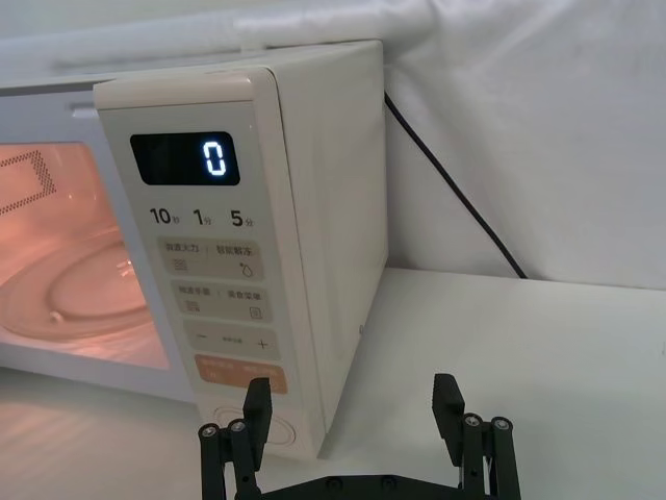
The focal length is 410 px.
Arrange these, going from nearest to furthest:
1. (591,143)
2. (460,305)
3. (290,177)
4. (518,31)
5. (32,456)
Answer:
(290,177) < (32,456) < (518,31) < (591,143) < (460,305)

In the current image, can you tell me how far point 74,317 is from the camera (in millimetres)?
379

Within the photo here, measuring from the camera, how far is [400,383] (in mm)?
345

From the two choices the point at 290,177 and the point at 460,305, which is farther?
the point at 460,305

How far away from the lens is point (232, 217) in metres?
0.191

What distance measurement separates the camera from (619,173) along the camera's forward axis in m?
0.378

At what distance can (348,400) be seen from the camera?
1.097ft

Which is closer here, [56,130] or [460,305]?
[56,130]

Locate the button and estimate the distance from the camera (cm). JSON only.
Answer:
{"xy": [280, 428], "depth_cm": 26.0}

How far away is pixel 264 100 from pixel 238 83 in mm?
12

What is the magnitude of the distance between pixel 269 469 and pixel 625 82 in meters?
0.418

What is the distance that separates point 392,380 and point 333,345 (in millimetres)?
91

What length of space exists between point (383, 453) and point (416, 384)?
0.234ft

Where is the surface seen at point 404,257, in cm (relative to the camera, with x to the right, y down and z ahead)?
(8.6, 0.1, 51.6)

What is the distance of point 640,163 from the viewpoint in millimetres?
368

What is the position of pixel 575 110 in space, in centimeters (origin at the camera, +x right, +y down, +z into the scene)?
(21.6, -13.1, 36.5)

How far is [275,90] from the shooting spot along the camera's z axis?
171 millimetres

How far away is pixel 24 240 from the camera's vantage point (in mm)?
495
